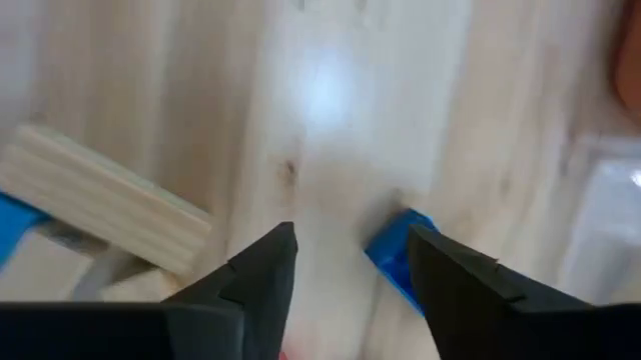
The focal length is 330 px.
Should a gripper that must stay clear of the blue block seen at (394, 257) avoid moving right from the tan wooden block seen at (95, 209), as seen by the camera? Yes.
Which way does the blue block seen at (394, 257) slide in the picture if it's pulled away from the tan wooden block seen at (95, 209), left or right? Right.
